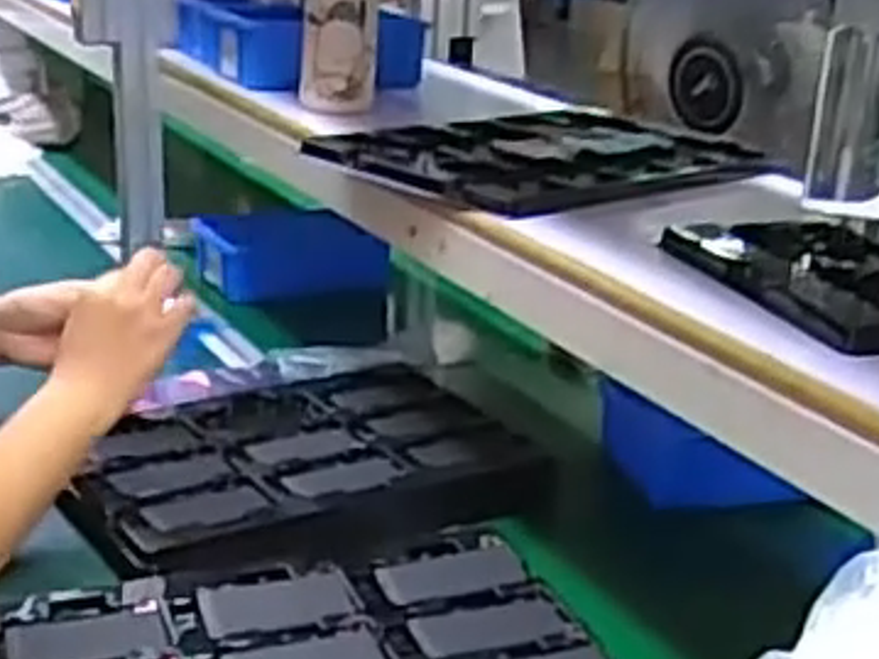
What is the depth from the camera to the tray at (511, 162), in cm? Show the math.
Opposite edges: (303, 142), (773, 168)
Physical span across the line of sight: about 36.2 cm
Apparent span = sqrt((773 - 303)^2 + (168 - 142)^2) = 471 px
Focal length: about 1380 px
Distance = focal length * physical span / apparent span = 1380 * 36.2 / 471 = 106.1 cm
